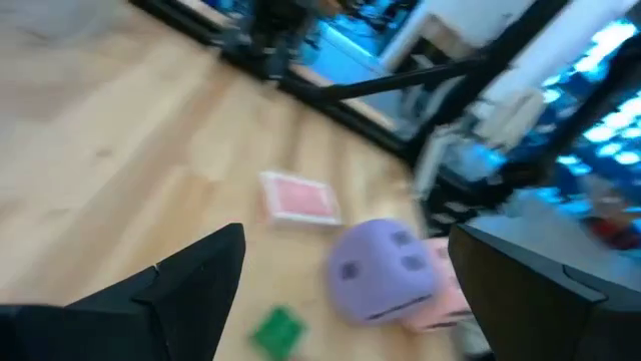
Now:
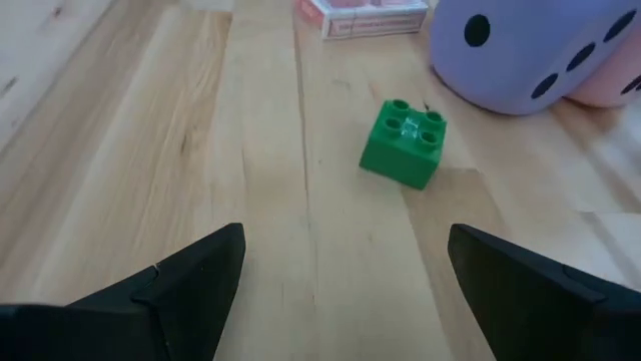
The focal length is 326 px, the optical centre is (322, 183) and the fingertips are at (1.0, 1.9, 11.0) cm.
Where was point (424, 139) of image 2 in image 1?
[286, 338]
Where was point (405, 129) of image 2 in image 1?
[279, 330]
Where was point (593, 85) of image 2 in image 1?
[413, 319]
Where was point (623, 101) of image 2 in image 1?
[431, 332]
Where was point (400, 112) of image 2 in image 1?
[280, 318]
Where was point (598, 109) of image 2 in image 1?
[413, 333]
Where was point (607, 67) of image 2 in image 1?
[423, 312]
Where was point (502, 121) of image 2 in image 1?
[349, 327]
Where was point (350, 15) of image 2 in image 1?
[287, 218]
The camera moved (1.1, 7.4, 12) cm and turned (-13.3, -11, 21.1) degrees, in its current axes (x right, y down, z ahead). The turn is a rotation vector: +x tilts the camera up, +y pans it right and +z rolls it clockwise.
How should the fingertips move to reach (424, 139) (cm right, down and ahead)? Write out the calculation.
Same point in image 1: (286, 338)
Lens distortion: small
With the camera's turn undone = (286, 338) rotated by (13.3, 11, -21.1) degrees = (389, 247)
Parallax in y = 247 - 139 = 108 px
Pixels from centre = 247 - 183 = 64 px
Depth = (focal length * move down - pixels from centre * move ahead) / parallax = (326 * 7.4 - 64 * 12) / 108 = (2412.4 - 768) / 108 = 1644.4 / 108 = 15.2 cm
Right of the camera = (x - centre x) * depth / focal length = (424 - 322) * 15.2 / 326 = 4.8 cm
Down from the camera = (y - centre y) * depth / focal length = (139 - 183) * 15.2 / 326 = -2.1 cm
Offset = (right, down, depth) - fingertips = (4.8, -2.1, 15.2) - (1.0, 1.9, 11.0) = (3.8, -4.0, 4.2) cm
Would closing now pinch that exact spot? no
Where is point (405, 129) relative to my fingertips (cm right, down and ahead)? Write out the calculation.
Same point in image 1: (279, 330)
Lens distortion: small
With the camera's turn undone = (279, 330) rotated by (13.3, 11, -21.1) degrees = (380, 242)
Parallax in y = 242 - 129 = 113 px
Pixels from centre = 242 - 183 = 59 px
Depth = (focal length * move down - pixels from centre * move ahead) / parallax = (326 * 7.4 - 59 * 12) / 113 = (2412.4 - 708) / 113 = 1704.4 / 113 = 15.1 cm
Right of the camera = (x - centre x) * depth / focal length = (405 - 322) * 15.1 / 326 = 3.8 cm
Down from the camera = (y - centre y) * depth / focal length = (129 - 183) * 15.1 / 326 = -2.5 cm
Offset = (right, down, depth) - fingertips = (3.8, -2.5, 15.1) - (1.0, 1.9, 11.0) = (2.8, -4.4, 4.1) cm
Would closing now pinch that exact spot? no
